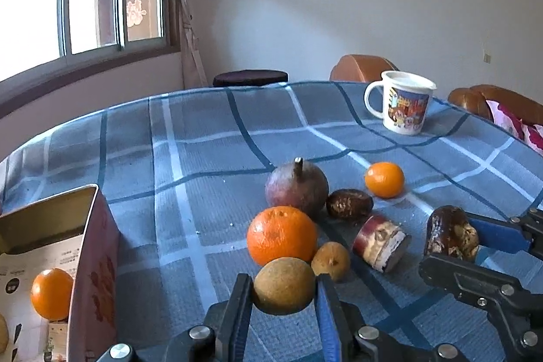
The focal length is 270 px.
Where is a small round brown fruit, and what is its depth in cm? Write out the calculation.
Position in the image: (285, 293)
Opposite edges: (253, 285), (315, 285)
Size in the image = 315 - 253 = 62 px
True size: about 2.6 cm
Depth = focal length * true size / size in the image = 270 * 2.6 / 62 = 11.3 cm
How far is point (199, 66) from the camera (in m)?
2.104
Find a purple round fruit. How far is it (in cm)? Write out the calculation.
Position in the image: (296, 187)
Opposite edges: (269, 177), (328, 193)
Size in the image = sqrt((328 - 269)^2 + (193 - 177)^2) = 61 px
True size: about 4.9 cm
Depth = focal length * true size / size in the image = 270 * 4.9 / 61 = 21.7 cm
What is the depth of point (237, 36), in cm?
212.2
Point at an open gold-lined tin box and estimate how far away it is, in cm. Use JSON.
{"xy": [97, 243], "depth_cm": 14.9}
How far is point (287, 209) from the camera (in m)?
0.180
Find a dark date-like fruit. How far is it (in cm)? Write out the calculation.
Position in the image: (349, 204)
Opposite edges: (347, 222), (351, 188)
Size in the image = sqrt((351 - 347)^2 + (222 - 188)^2) = 34 px
True size: about 2.8 cm
Depth = focal length * true size / size in the image = 270 * 2.8 / 34 = 22.2 cm
